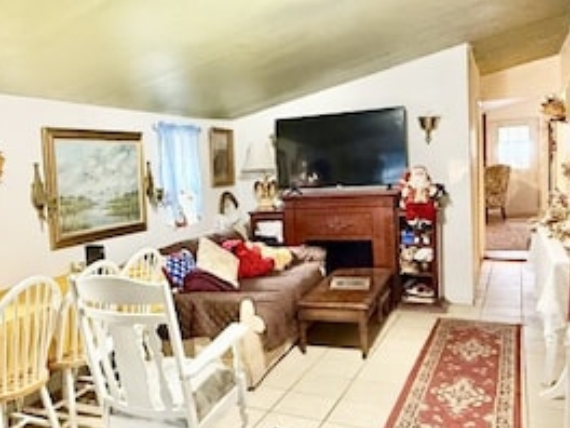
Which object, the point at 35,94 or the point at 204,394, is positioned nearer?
the point at 204,394

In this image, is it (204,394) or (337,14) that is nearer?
(204,394)

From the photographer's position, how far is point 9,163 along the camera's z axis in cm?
303

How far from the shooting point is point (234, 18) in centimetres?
293

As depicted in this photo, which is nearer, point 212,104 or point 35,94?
point 35,94

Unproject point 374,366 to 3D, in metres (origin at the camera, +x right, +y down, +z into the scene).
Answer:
(0.54, 1.02, 3.65)

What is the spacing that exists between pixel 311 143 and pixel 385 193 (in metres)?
0.89

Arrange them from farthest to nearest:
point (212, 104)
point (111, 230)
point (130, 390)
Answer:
point (212, 104)
point (111, 230)
point (130, 390)

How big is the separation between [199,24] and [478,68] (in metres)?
4.35

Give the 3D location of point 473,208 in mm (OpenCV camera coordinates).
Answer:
(1732, -61, 5426)

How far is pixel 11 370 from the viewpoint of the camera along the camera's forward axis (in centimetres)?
217

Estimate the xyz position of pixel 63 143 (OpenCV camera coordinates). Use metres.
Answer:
(-1.60, -0.50, 3.46)

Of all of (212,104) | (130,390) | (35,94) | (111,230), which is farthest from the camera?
(212,104)

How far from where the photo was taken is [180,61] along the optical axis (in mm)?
3376

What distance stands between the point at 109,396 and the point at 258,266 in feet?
6.99

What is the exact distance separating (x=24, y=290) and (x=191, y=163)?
3115mm

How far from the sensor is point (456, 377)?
3.47 m

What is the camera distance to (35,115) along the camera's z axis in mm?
3219

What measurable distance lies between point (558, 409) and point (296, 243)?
262 centimetres

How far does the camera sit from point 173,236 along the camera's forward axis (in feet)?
15.9

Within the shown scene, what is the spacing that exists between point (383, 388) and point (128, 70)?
8.37 feet

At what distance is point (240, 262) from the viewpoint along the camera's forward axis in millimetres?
4167

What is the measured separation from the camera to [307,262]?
4.70 m
